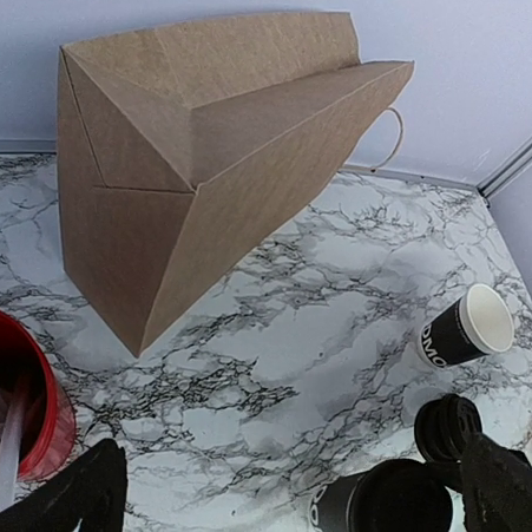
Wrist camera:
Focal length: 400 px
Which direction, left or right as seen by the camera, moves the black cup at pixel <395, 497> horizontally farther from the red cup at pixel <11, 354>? right
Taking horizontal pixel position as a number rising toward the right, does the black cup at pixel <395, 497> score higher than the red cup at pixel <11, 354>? yes
